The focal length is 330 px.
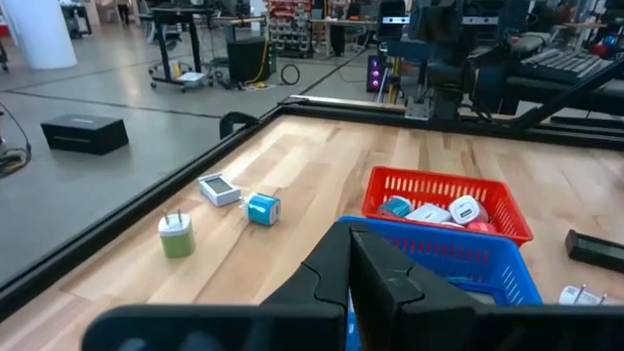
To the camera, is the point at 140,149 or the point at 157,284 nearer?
the point at 157,284

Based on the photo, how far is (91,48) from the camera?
215.33 inches

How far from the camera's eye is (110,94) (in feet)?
12.91

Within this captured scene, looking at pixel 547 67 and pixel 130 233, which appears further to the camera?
pixel 547 67

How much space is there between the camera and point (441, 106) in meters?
0.68

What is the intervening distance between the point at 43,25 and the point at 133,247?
5.69 meters

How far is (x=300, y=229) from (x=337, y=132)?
333 mm

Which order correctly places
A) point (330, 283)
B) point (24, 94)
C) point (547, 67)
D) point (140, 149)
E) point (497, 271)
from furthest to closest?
point (24, 94) > point (140, 149) > point (547, 67) > point (497, 271) > point (330, 283)

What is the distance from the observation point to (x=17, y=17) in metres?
4.32

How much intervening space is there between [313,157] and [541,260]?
35.0cm

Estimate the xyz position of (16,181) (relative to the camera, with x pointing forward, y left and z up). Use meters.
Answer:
(2.166, 1.918, -0.040)

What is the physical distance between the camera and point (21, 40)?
446.5 centimetres

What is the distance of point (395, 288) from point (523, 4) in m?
1.37

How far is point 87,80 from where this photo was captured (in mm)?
4548

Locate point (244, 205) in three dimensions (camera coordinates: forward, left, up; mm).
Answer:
(394, 79, -35)

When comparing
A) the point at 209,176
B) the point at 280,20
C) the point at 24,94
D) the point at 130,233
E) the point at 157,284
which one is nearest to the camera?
the point at 157,284

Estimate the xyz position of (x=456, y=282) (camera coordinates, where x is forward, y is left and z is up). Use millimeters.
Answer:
(282, -125, -93)

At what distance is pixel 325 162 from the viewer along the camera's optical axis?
55.1 centimetres

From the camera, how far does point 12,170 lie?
2284 millimetres

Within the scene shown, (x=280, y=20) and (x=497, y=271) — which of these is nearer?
(x=497, y=271)

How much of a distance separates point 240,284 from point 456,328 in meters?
0.30

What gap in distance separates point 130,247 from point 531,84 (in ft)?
3.21

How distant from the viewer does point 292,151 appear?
588mm
